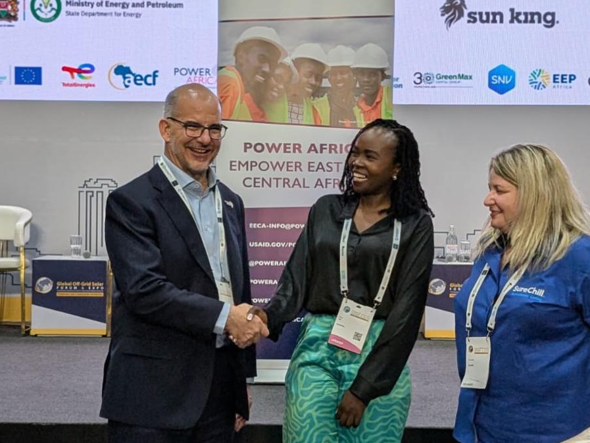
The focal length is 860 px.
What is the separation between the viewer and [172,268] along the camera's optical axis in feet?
7.38

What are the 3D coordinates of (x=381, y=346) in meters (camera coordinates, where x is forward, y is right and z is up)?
(2.34, 0.24, -0.34)

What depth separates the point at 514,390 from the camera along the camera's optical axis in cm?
208

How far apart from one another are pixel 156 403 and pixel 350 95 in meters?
2.49

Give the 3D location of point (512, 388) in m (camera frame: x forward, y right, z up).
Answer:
(2.08, 0.53, -0.40)

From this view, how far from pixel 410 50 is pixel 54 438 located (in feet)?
13.8

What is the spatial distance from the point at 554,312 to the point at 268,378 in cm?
267

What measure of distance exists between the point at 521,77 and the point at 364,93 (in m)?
2.79

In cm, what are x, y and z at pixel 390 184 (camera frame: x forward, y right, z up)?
(247, 27, 11)

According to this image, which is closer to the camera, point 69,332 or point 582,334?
point 582,334

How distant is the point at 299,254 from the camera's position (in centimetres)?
252

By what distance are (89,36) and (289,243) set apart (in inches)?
121

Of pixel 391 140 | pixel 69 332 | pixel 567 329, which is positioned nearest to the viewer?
pixel 567 329

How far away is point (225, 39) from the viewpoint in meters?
4.38

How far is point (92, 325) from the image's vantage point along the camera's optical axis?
6.41 meters

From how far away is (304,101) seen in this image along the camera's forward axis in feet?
14.4

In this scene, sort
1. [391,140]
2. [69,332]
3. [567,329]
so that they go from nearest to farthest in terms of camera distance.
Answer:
[567,329] < [391,140] < [69,332]

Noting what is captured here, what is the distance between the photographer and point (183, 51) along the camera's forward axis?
6590mm

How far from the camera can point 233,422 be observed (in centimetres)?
243

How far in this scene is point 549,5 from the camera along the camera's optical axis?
6.62 metres

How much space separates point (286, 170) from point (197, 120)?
6.95ft

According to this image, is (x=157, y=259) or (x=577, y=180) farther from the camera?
(x=577, y=180)

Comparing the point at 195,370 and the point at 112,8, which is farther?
the point at 112,8
